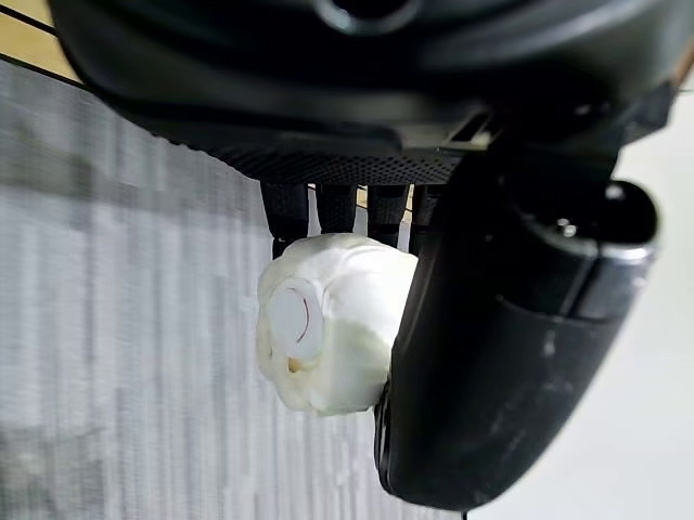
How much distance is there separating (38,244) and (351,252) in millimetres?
707

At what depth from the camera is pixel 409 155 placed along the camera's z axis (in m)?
0.070

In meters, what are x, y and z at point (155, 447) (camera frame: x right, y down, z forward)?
(-0.428, 0.358, 0.681)

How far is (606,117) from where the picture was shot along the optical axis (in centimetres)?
4.8

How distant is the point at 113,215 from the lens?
0.646m

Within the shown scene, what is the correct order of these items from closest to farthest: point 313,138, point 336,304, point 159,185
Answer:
1. point 313,138
2. point 336,304
3. point 159,185

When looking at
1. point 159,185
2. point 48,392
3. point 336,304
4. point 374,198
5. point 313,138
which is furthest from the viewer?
point 159,185

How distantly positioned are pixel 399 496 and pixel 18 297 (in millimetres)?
726

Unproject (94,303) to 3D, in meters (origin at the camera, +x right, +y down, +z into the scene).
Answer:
(-0.499, 0.057, 0.613)

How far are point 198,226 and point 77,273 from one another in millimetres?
255

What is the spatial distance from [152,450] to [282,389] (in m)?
0.774

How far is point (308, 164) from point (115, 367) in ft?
2.451

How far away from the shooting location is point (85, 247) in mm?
608

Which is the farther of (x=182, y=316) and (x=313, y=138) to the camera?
(x=182, y=316)

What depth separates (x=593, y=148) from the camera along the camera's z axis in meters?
0.048

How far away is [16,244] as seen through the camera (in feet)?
1.745

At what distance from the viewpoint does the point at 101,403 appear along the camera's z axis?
610mm

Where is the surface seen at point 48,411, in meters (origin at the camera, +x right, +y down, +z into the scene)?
(-0.528, 0.230, 0.548)

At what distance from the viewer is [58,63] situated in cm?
49.8

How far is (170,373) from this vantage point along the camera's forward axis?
716mm

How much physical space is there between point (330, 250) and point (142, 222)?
0.739 meters

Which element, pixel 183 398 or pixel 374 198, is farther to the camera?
pixel 183 398

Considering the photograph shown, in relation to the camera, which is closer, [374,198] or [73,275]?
[374,198]
